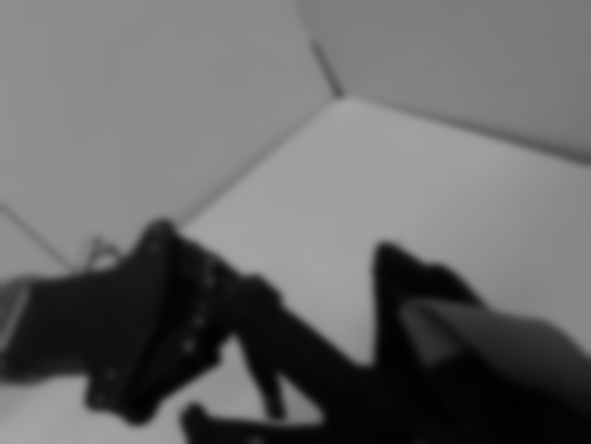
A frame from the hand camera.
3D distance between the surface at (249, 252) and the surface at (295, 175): 13 cm.
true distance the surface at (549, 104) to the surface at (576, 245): 13 cm.
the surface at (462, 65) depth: 53 cm.
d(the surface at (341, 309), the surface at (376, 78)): 32 cm.
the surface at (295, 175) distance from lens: 69 cm.
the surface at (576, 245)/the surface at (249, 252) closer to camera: The surface at (576, 245).
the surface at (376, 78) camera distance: 68 cm.
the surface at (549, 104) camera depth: 48 cm.
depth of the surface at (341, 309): 50 cm.
